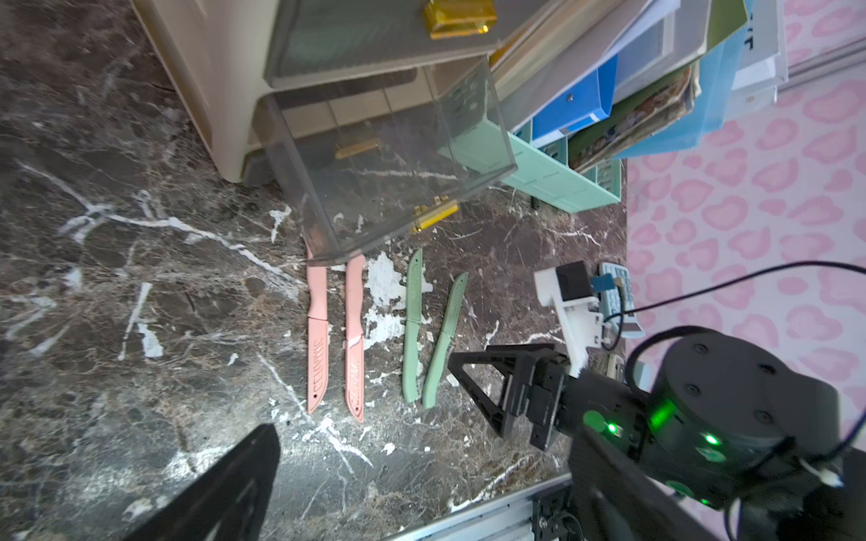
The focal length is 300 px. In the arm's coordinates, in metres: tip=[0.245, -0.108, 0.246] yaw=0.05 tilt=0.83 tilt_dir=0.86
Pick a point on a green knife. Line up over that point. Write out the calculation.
Green knife: at (458, 288)
Spot straight below the gripper: (272, 348)
Gap right in the image: about 0.222 m
Gap up in the image: about 0.056 m
Image right, in the arm's axes = (cos(yaw), sin(yaw)) = (cos(0.05), sin(0.05)) = (0.999, 0.050)
Image up, in the arm's axes = (-sin(yaw), cos(yaw)) = (-0.050, 0.999)
Move = gap right * image right + gap up * image up = 0.222 * (0.999, 0.050) + 0.056 * (-0.050, 0.999) = (0.219, 0.067) m
Goal = tip + move = (0.245, -0.108) + (0.219, 0.067) = (0.464, -0.041) m
Distance to move = sqrt(0.219^2 + 0.067^2) = 0.229 m
Lined up before moving (within 0.02 m)? 0.229 >= 0.02, so no
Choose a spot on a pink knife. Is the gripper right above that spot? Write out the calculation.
Pink knife: at (356, 295)
Spot straight below the gripper: (272, 348)
Gap right in the image: about 0.078 m
Gap up in the image: about 0.046 m
Image right, in the arm's axes = (cos(yaw), sin(yaw)) = (cos(0.05), sin(0.05)) = (0.999, 0.050)
Image up, in the arm's axes = (-sin(yaw), cos(yaw)) = (-0.050, 0.999)
Move = gap right * image right + gap up * image up = 0.078 * (0.999, 0.050) + 0.046 * (-0.050, 0.999) = (0.076, 0.050) m
Goal = tip + move = (0.245, -0.108) + (0.076, 0.050) = (0.321, -0.058) m
Distance to move = sqrt(0.076^2 + 0.050^2) = 0.091 m
Lined up (within 0.02 m)? 0.091 >= 0.02, so no
